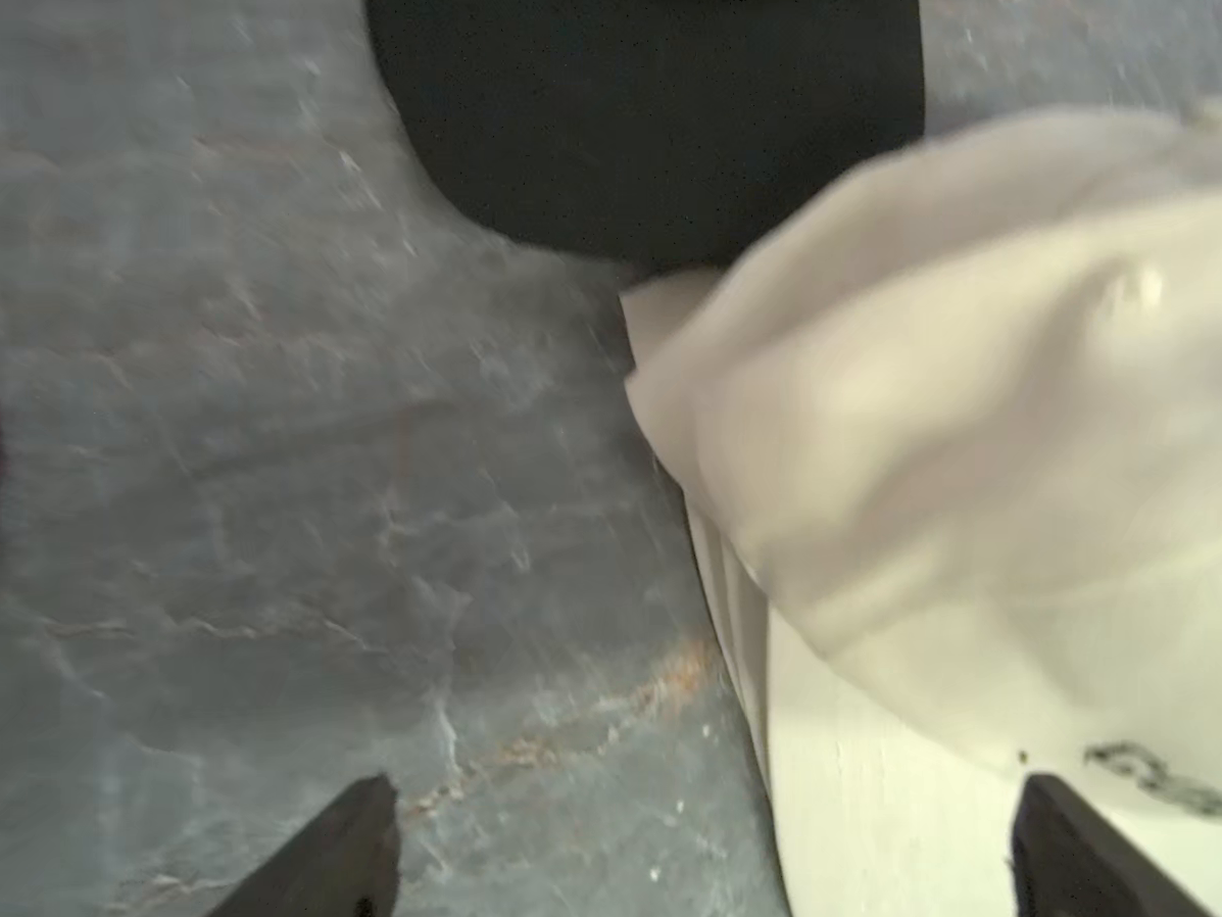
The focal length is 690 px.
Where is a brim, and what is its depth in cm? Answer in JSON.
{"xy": [630, 123], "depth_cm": 19.7}
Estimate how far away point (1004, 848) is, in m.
0.201
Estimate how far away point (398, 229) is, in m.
0.203
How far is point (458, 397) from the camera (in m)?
0.194
